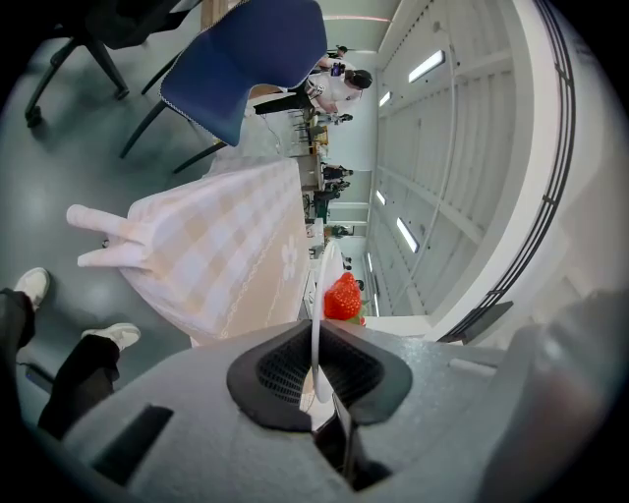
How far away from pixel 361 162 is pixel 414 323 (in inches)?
197.49

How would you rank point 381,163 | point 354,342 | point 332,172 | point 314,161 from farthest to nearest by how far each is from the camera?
point 381,163 → point 332,172 → point 314,161 → point 354,342

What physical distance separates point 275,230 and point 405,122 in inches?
176.98

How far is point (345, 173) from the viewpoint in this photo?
153.55 inches

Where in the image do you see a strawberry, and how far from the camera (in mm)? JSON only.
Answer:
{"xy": [343, 298], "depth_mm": 118}

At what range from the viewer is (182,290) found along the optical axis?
0.473 feet

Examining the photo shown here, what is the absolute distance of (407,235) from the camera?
2.825 metres

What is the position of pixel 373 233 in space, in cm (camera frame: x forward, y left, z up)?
(500.6, -208.2, 54.6)

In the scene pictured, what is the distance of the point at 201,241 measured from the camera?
17.7cm

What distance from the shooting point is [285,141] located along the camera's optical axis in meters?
2.646

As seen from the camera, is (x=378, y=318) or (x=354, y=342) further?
(x=378, y=318)

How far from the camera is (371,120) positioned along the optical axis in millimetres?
3763

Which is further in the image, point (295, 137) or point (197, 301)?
point (295, 137)

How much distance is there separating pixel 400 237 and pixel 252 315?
172.54 inches

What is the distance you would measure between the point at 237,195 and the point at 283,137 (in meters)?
3.150

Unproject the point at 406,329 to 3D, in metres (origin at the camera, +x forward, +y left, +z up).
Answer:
(1.957, -1.445, -1.281)

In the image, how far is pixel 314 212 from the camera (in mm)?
4726

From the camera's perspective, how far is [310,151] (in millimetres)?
3770
